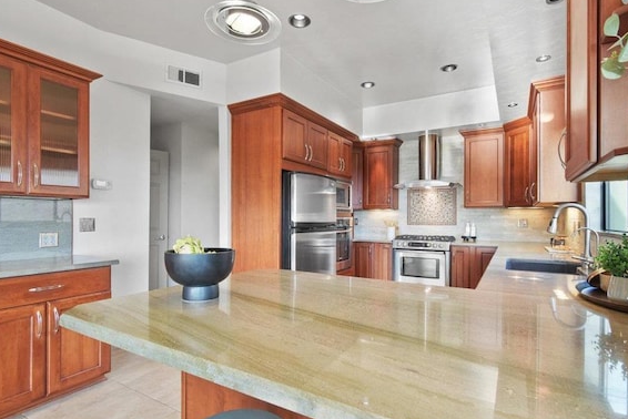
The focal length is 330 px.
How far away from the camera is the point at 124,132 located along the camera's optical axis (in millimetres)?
3046

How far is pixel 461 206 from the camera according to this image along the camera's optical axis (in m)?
4.75

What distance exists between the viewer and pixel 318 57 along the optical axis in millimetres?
3290

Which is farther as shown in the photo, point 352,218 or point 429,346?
point 352,218

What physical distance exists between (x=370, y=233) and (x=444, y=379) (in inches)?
191

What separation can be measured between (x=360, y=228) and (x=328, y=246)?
1.82 metres

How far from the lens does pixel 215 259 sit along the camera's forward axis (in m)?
1.10

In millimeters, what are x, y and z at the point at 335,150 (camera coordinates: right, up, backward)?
(278, 758, -4166)

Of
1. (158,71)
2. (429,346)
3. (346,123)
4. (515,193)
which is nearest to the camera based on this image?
(429,346)

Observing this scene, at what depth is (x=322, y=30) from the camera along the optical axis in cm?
281

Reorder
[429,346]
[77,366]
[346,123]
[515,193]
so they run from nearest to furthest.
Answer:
[429,346] < [77,366] < [515,193] < [346,123]

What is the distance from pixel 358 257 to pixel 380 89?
2.38 m

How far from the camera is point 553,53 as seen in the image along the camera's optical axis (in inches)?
84.1

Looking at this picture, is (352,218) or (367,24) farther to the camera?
(352,218)

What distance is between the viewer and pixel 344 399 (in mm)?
547

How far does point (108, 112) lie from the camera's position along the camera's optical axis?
2.91 m

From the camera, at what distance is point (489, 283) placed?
67.9 inches

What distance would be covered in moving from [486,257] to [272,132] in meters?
2.91

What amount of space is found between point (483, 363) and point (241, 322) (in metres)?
0.61

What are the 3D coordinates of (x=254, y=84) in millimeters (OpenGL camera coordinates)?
(-586, 1240, -3257)

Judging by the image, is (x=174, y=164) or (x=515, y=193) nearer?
(x=515, y=193)

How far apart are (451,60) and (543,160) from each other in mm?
1447

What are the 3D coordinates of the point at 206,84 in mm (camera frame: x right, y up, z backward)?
(-1092, 1279, -3373)
